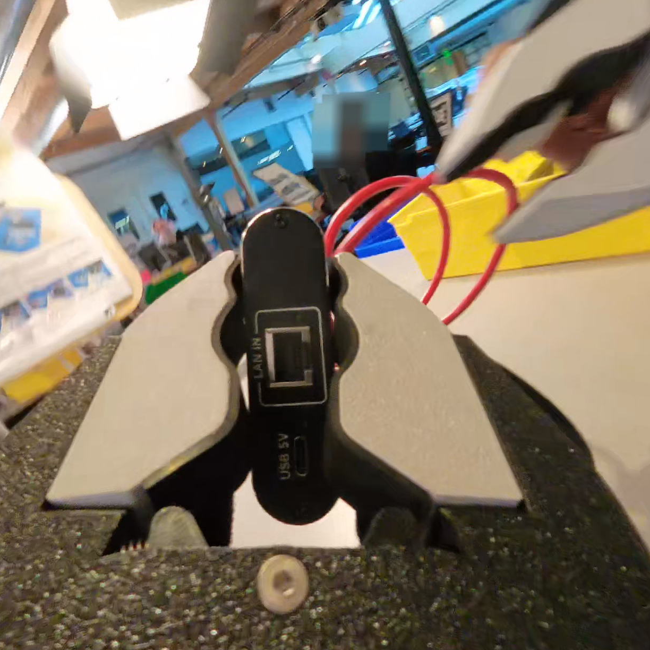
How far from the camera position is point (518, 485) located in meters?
0.069

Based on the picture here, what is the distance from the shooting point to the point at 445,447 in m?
0.074

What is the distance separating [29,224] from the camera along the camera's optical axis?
0.524 m

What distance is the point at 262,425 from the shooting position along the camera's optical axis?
0.107m

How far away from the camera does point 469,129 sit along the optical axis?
0.519 feet

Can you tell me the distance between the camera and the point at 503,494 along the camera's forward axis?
68mm

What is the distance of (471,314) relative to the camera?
482mm

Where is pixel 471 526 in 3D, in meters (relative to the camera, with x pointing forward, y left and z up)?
(0.064, -0.019, -0.027)

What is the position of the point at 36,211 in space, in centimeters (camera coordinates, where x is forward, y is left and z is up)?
(53.3, 39.6, 15.6)

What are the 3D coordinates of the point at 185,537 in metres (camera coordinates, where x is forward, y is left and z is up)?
(0.058, 0.019, -0.028)

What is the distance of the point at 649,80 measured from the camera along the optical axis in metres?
0.172

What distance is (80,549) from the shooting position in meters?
0.056
